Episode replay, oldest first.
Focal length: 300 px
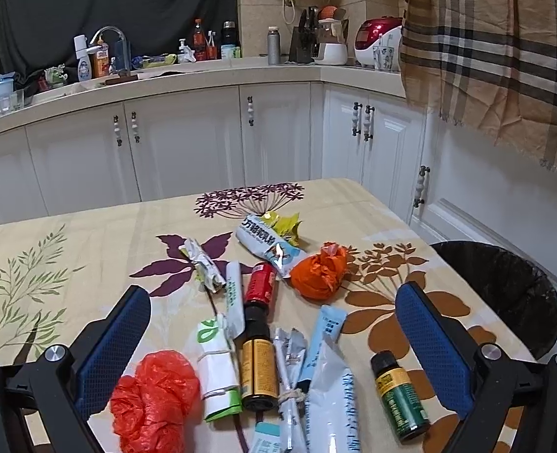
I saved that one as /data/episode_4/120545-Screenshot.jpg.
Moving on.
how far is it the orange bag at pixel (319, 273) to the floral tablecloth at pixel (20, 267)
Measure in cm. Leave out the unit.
38.9

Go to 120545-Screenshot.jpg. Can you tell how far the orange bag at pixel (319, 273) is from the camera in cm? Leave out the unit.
25.9

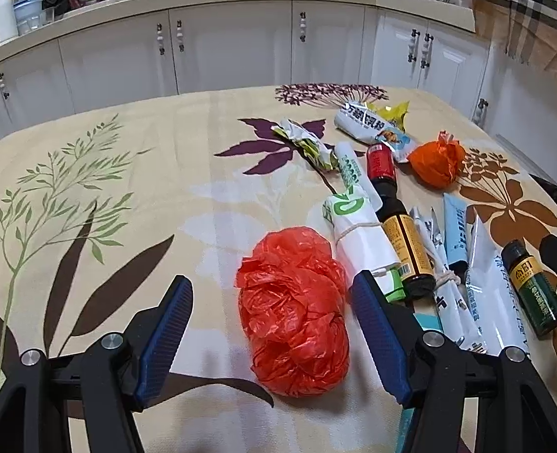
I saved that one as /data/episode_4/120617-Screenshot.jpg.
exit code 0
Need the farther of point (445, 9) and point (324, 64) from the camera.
point (324, 64)

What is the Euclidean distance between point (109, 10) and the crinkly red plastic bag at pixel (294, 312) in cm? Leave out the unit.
110.9

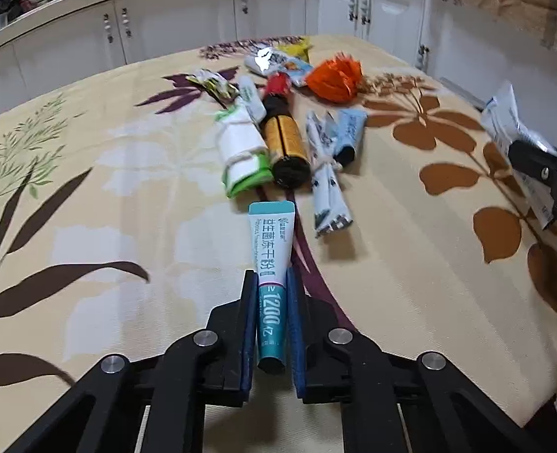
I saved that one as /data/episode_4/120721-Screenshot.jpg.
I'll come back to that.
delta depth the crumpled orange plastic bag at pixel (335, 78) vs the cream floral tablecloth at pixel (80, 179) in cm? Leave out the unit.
3.8

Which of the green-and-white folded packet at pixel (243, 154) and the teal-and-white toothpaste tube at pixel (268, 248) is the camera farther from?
green-and-white folded packet

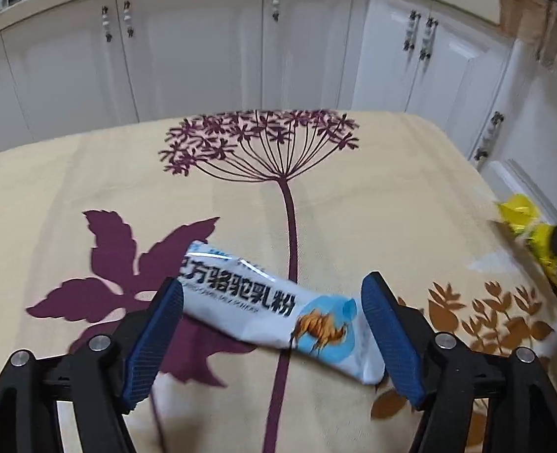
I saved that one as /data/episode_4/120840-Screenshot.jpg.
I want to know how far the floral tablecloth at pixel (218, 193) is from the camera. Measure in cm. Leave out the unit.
19.7

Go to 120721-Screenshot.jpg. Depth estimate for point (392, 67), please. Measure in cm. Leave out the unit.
32.6

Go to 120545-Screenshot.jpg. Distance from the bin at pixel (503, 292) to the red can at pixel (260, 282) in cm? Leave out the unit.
45.9

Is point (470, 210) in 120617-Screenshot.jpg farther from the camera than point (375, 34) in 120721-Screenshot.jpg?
no

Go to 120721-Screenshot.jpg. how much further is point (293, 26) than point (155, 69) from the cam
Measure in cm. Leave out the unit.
67.9

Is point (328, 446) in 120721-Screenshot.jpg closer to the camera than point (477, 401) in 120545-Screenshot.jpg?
no

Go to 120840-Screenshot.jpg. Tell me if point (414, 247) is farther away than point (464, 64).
no

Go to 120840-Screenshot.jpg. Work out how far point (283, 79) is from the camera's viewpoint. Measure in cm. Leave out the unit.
94.9

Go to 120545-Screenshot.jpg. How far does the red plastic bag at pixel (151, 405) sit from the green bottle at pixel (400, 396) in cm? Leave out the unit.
15.6

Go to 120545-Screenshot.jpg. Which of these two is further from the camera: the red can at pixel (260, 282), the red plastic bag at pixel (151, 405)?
red can

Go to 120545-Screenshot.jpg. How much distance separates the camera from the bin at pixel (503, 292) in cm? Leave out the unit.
42.8

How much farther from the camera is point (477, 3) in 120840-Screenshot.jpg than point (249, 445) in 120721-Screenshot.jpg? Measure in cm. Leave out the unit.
28.1

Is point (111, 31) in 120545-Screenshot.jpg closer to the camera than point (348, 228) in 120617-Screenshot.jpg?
no

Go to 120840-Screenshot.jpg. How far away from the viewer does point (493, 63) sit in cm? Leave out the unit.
42.5

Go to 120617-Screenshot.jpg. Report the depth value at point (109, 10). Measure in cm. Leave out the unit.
70.2

